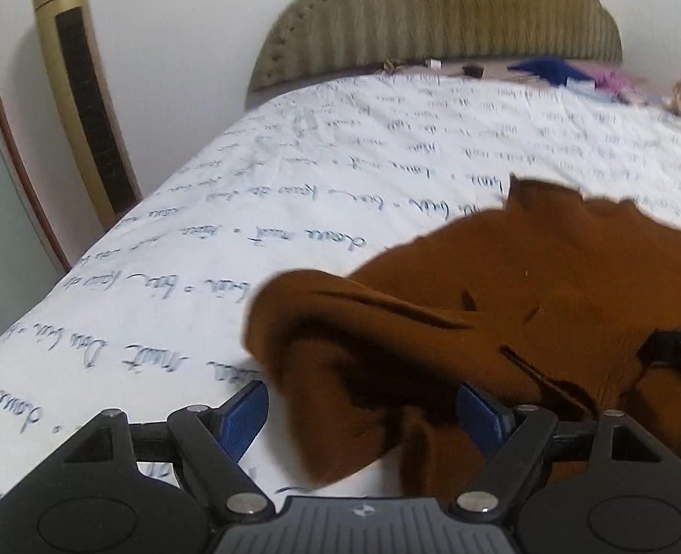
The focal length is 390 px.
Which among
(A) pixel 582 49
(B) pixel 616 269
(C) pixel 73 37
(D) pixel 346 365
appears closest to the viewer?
(D) pixel 346 365

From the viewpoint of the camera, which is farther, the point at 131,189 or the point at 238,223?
the point at 131,189

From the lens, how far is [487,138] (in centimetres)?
46.9

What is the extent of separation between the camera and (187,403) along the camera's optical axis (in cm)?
20.6

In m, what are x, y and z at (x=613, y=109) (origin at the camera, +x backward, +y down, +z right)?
(-0.574, -0.334, 0.520)

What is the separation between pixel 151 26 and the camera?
2.688 ft

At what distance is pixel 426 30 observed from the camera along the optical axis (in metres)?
1.136

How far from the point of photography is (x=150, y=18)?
31.63 inches

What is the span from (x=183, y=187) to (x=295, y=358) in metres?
0.358

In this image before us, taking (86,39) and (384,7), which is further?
(384,7)

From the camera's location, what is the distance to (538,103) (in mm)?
576

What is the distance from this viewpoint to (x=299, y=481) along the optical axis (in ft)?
0.569

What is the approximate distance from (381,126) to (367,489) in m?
0.444

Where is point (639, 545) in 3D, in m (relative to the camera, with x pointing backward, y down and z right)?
(-0.037, 0.042, 0.046)

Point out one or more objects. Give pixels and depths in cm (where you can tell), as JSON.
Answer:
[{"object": "white bed sheet", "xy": [315, 180], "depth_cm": 38.1}, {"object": "gold tower fan", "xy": [85, 84], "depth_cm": 65.4}, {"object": "brown garment", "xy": [578, 285]}, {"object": "olive headboard", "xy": [447, 6], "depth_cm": 110.3}]

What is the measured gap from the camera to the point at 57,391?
0.201 m

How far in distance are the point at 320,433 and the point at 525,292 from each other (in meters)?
0.170

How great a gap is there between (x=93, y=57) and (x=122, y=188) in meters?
0.335
